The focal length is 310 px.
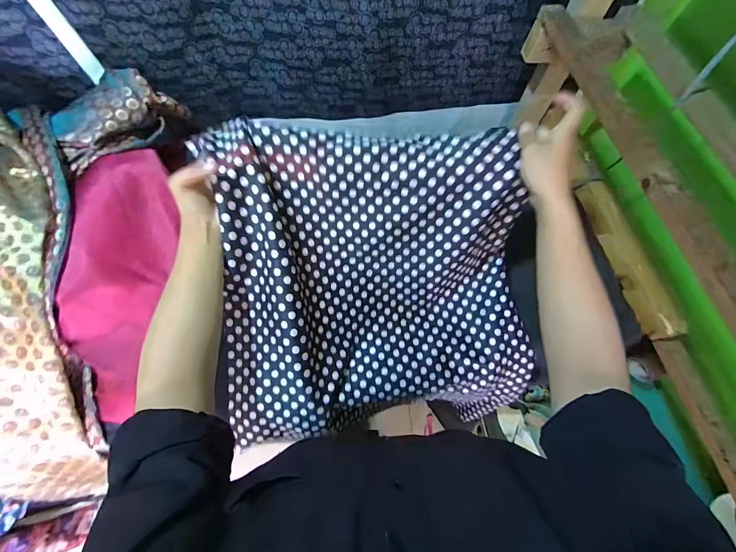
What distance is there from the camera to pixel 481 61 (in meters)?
0.703

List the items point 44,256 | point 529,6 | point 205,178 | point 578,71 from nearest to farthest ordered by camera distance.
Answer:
point 205,178, point 44,256, point 578,71, point 529,6

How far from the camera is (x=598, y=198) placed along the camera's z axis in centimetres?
63.5

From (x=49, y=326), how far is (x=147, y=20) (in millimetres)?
518

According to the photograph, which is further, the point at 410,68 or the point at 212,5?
the point at 410,68

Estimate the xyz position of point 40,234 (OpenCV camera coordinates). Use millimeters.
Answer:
(-433, -55, 415)

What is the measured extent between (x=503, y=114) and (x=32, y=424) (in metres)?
1.131

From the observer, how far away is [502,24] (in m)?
0.636

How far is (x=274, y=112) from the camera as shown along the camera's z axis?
0.750 meters

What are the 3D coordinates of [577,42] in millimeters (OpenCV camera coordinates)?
(328, -364, 489)

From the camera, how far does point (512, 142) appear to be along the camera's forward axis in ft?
1.323

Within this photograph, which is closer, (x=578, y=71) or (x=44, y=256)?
(x=44, y=256)

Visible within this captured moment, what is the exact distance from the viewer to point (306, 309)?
454 millimetres

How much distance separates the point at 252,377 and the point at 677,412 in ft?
3.004

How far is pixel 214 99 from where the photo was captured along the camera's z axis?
27.49 inches

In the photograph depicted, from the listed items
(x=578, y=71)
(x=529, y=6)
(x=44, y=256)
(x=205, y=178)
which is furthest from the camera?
(x=529, y=6)

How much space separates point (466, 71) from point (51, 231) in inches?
32.52

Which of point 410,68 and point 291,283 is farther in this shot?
point 410,68

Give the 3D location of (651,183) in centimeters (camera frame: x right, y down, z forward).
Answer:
(36.6, -12.0, 40.3)

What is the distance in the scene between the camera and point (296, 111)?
29.40 inches

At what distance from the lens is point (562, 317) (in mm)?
357

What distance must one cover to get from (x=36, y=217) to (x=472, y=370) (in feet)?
2.146

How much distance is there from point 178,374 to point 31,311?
25.1cm
